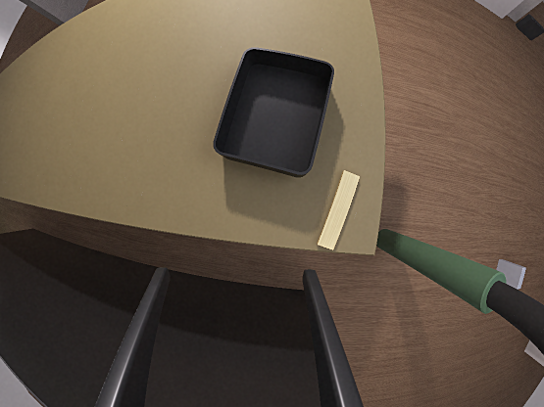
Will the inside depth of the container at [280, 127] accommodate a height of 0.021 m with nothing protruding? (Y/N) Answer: Y
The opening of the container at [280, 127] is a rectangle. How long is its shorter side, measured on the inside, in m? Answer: 0.119 m
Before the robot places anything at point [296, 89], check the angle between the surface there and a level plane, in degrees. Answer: 0°
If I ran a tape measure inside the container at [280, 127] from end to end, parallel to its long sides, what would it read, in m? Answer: 0.155 m
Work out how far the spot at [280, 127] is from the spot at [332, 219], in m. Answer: 0.145 m
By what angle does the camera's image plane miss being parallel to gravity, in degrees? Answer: 86°
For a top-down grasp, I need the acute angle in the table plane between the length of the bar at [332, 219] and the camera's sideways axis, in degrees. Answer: 70°
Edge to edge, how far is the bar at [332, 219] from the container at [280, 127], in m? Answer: 0.046 m
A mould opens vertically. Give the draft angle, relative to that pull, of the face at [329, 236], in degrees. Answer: 90°
